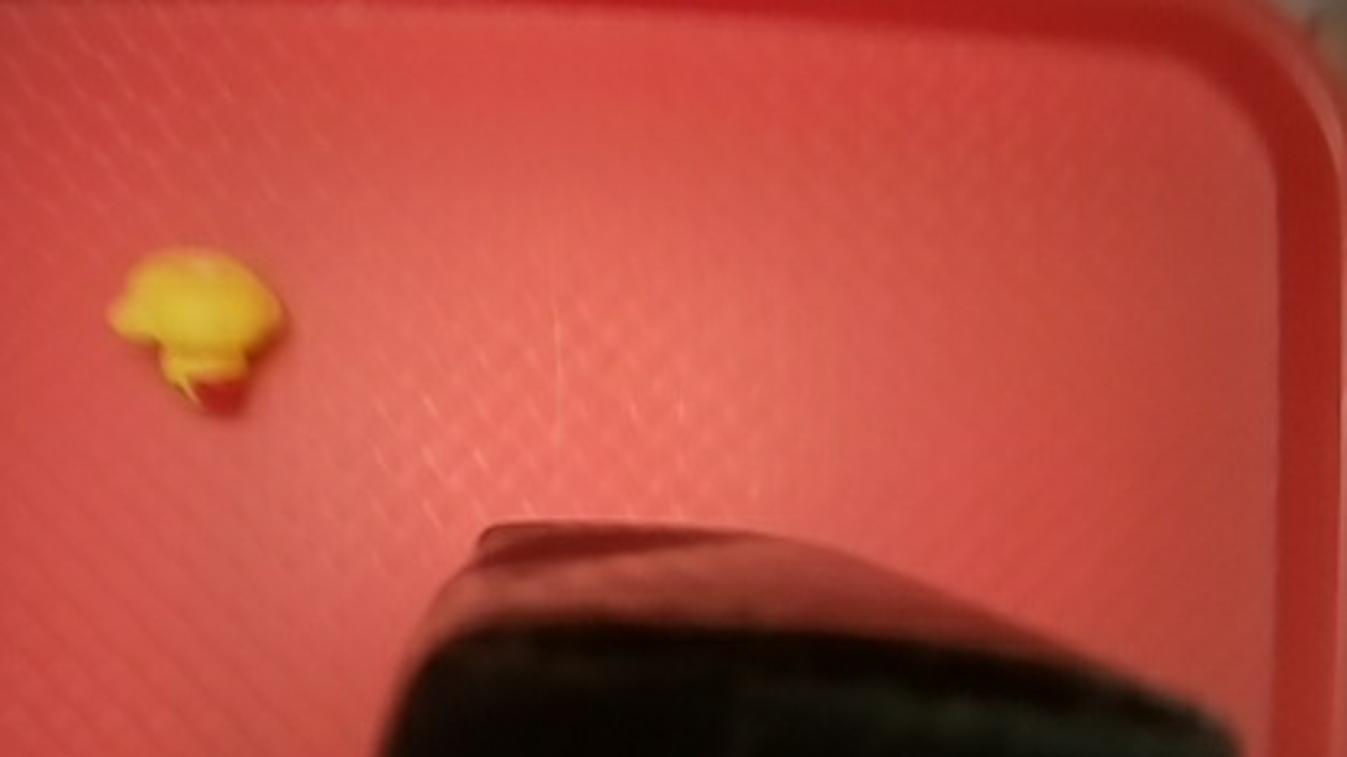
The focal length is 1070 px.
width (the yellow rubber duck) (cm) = 3
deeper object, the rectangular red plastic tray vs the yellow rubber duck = rectangular red plastic tray
